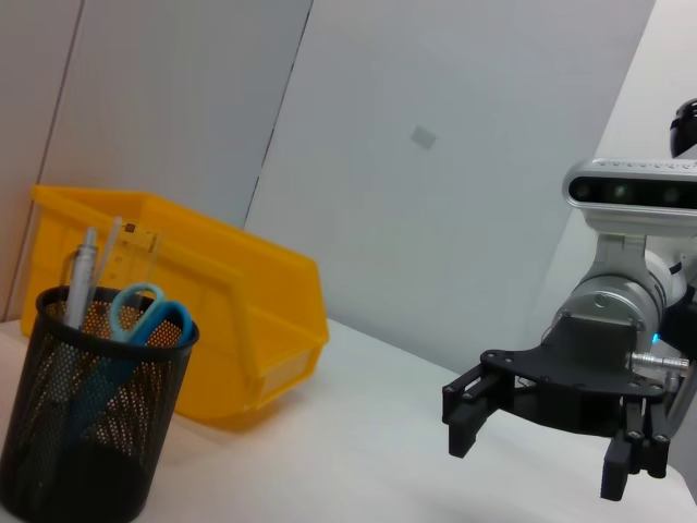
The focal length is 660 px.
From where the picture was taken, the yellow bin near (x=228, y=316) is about 45.2 cm away.
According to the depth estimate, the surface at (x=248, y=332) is 44.9 cm from the camera.
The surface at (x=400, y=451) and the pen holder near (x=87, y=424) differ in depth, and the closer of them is the pen holder near (x=87, y=424).
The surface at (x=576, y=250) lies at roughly 229.6 cm from the camera.
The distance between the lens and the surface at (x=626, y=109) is 224.3 cm.
